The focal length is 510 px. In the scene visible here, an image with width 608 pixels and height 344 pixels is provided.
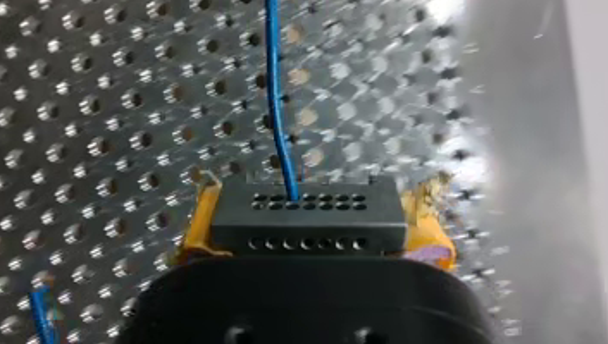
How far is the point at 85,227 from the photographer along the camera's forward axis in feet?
0.818

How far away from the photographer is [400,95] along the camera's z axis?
0.249m

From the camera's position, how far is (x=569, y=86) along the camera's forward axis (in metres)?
0.251

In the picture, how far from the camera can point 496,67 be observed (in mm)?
250

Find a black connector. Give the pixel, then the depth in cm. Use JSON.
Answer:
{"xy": [305, 208], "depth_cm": 11.5}

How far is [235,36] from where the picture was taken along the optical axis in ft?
0.805

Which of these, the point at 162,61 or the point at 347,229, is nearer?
the point at 347,229

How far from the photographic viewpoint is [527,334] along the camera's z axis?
10.15 inches

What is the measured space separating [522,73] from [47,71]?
0.745 ft

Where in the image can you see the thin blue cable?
(276,92)

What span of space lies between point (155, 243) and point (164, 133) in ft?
0.176

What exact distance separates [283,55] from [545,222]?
0.152 metres

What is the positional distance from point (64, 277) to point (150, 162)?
0.070 m

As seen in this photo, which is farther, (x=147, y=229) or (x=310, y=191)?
(x=147, y=229)

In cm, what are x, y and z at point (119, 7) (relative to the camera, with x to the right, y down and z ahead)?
(-8.6, -7.7, 24.4)

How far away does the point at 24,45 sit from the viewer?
0.798 feet

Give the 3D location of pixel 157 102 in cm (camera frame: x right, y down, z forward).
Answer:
(-7.0, -3.3, 24.6)

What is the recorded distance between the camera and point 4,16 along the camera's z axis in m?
0.242

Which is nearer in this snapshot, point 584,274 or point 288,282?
point 288,282
